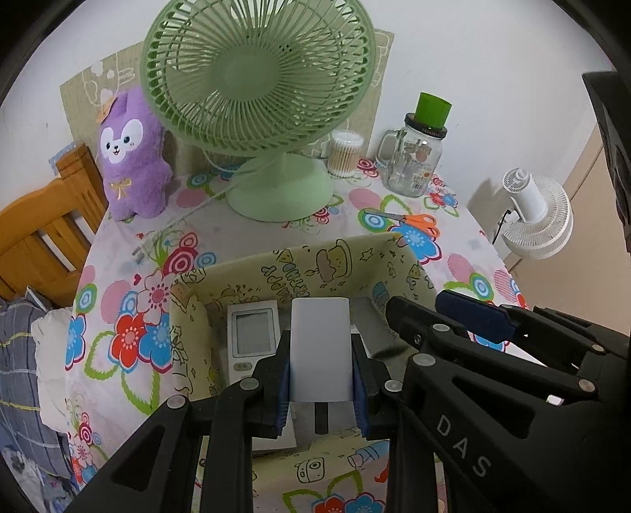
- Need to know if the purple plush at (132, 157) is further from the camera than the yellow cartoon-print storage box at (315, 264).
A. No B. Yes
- B. Yes
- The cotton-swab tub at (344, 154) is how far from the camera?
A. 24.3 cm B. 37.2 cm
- B. 37.2 cm
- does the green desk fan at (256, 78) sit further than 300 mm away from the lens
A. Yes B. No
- B. No
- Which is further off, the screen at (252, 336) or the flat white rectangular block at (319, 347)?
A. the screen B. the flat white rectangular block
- A. the screen
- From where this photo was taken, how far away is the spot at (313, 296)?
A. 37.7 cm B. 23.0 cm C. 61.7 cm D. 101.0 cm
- B. 23.0 cm
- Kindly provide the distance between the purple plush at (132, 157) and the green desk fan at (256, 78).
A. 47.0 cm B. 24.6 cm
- B. 24.6 cm
